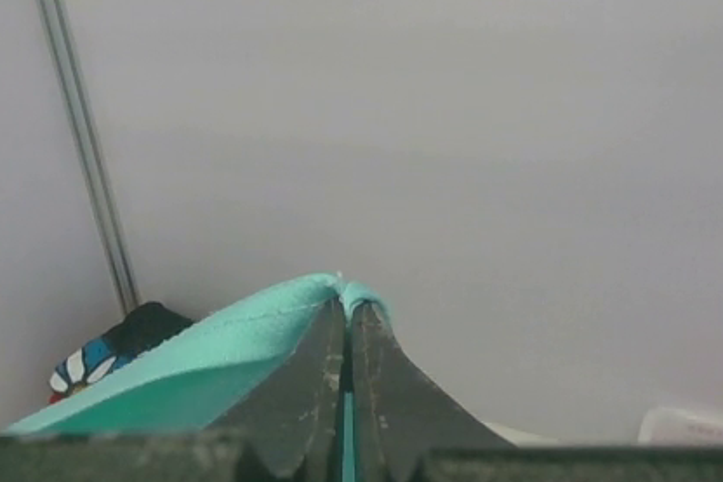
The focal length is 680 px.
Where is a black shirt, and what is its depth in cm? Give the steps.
Pixel: (141, 329)
Edges: (49, 385), (173, 311)
Size in pixels = √((173 − 49)² + (385 − 311)²) = 144 px
Physical size ≈ 22.6 cm
Distance = focal length × physical size ÷ size in pixels = 680 × 22.6 ÷ 144 = 106.7 cm
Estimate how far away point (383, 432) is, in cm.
7.9
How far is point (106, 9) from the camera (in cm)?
96.6
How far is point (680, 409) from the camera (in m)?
0.837
